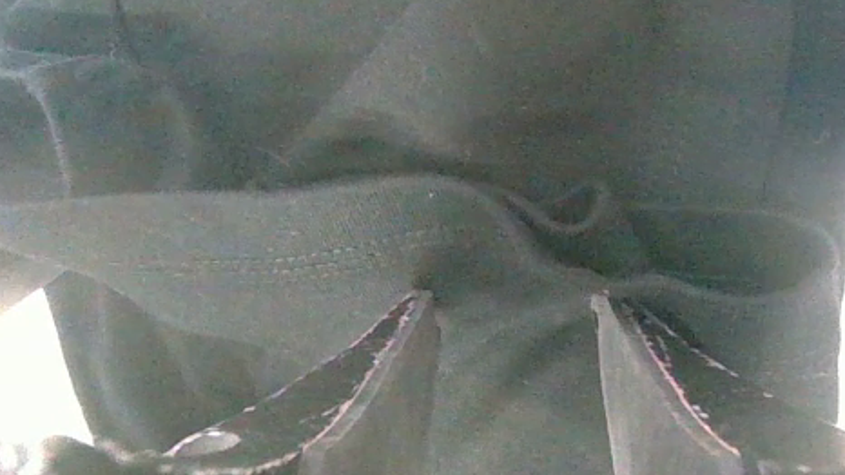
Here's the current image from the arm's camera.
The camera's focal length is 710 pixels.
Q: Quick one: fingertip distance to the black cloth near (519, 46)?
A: Approx. 56 mm.
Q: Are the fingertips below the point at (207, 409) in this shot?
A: No.
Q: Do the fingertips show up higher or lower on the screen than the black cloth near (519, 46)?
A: Lower.
